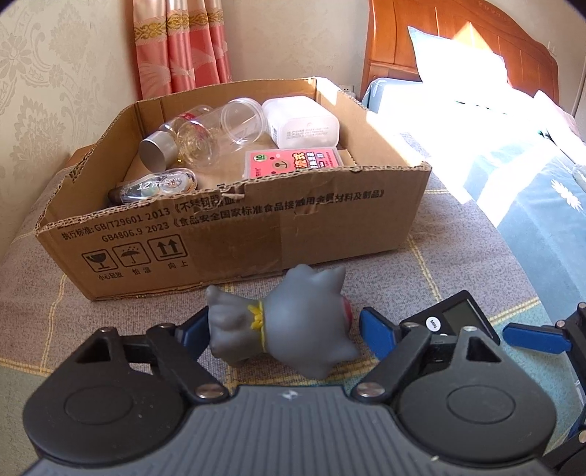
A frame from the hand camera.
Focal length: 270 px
- point (272, 46) camera range: 105 centimetres
- point (454, 52) camera range: 90 centimetres
- point (122, 402) camera range: 5 centimetres
- point (378, 77) camera range: 107 centimetres
- point (232, 41) camera range: 99 centimetres
- point (439, 96) camera range: 93 centimetres
